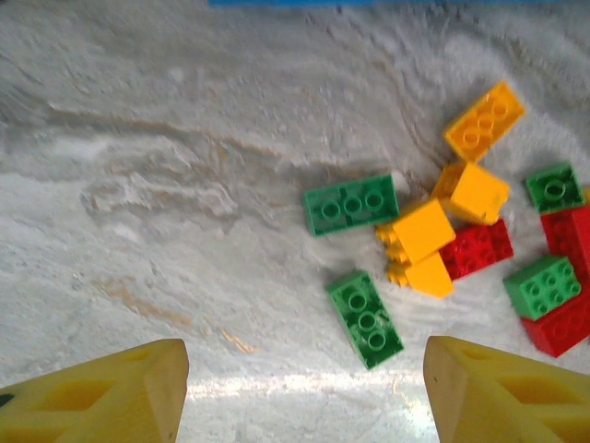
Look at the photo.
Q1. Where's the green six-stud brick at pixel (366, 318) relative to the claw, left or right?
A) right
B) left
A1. A) right

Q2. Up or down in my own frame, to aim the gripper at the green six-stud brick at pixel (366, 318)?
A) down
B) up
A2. A) down

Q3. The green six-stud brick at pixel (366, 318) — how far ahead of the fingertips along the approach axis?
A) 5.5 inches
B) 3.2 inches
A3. A) 5.5 inches

